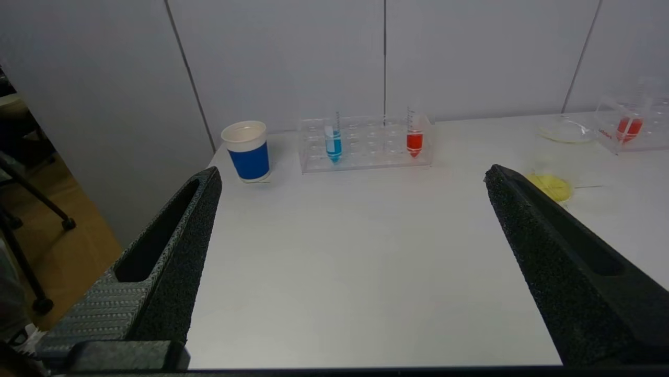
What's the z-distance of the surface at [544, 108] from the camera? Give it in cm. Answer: 73.5 centimetres
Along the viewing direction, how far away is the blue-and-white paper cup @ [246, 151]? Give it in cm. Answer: 57.5 centimetres
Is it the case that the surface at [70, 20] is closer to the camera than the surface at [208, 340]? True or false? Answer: False
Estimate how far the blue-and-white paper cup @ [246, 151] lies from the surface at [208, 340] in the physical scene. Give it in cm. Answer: 30.3 centimetres
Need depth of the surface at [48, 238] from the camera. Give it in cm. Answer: 166.2 centimetres
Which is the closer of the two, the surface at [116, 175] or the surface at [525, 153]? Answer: The surface at [525, 153]
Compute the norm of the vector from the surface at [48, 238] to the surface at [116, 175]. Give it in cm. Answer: 112.4 centimetres
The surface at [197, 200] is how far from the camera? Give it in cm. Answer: 9.9 centimetres
